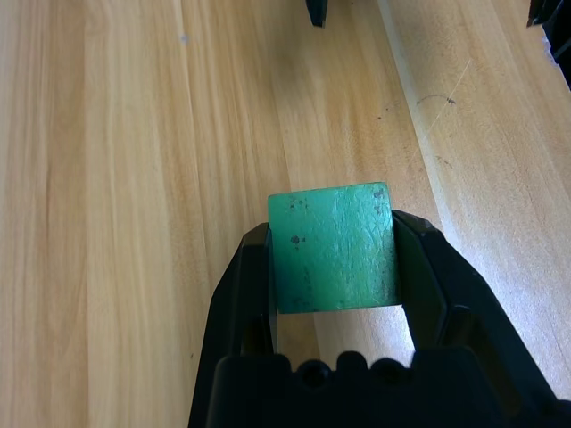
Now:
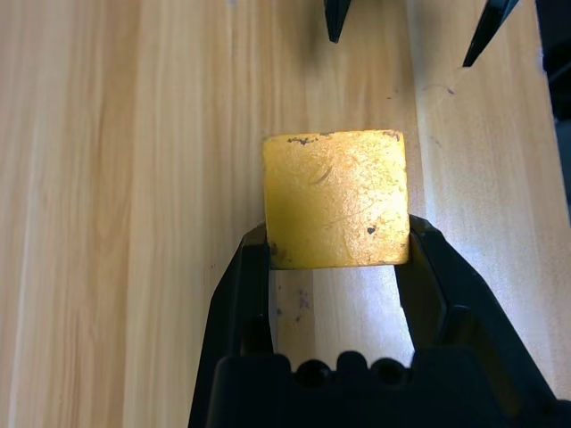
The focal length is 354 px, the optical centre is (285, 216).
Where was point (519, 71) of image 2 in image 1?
[527, 67]
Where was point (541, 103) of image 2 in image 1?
[562, 99]
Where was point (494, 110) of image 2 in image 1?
[507, 114]
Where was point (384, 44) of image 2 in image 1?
[362, 59]
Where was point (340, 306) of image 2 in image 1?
hidden
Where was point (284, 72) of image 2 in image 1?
[252, 107]
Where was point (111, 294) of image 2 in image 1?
[70, 406]
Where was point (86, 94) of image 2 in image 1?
[28, 164]
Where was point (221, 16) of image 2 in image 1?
[174, 57]
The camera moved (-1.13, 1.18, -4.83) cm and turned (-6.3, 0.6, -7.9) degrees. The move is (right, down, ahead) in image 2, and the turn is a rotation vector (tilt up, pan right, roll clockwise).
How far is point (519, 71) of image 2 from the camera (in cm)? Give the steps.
Match in image 1: (527, 67)
Lens distortion: small
Corrected for the turn = (527, 67) rotated by (6.3, -0.6, 7.9) degrees = (555, 57)
Disparity in x = 555 − 519 = 36 px
Pixels from centre = 555 − 285 = 270 px
Depth = (focal length × move right − pixels from centre × move ahead) ÷ disparity = (354 × (-1.13) − 270 × (-4.83)) ÷ 36 = (-400.02 − (-1304.1)) ÷ 36 = 904.08 ÷ 36 = 25.1 cm
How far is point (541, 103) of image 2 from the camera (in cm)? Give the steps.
Match in image 1: (562, 99)
Lens distortion: small
Corrected for the turn = (562, 99) rotated by (6.3, -0.6, 7.9) degrees = (583, 96)
Disparity in x = 583 − 541 = 42 px
Pixels from centre = 583 − 285 = 298 px
Depth = (focal length × move right − pixels from centre × move ahead) ÷ disparity = (354 × (-1.13) − 298 × (-4.83)) ÷ 42 = (-400.02 − (-1439.34)) ÷ 42 = 1039.32 ÷ 42 = 24.7 cm
